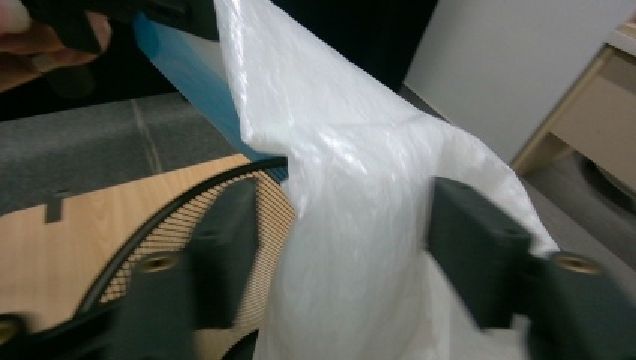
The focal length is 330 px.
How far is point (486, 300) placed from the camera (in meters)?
0.073

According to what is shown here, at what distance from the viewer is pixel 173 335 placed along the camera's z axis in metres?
0.051

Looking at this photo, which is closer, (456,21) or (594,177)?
(456,21)

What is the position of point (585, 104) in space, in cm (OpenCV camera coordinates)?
(98.4, -27.7, 118.5)

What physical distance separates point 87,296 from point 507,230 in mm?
159

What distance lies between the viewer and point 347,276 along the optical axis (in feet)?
0.304

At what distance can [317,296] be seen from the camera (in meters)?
0.094

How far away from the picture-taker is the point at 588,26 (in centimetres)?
109.0

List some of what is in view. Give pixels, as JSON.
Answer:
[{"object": "white film", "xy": [353, 225]}]

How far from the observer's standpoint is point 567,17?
113.0 centimetres

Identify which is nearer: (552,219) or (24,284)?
(24,284)

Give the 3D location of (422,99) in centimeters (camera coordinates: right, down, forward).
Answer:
(58.3, -44.4, 180.9)

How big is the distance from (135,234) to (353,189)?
12.4 centimetres

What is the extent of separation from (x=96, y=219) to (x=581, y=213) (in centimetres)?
181.5

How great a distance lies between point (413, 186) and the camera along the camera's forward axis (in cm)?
9.7

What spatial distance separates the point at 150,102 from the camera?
1588 millimetres

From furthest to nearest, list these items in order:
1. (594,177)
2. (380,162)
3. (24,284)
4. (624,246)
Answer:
(594,177) > (624,246) > (24,284) > (380,162)

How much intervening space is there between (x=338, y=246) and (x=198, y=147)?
1448 mm
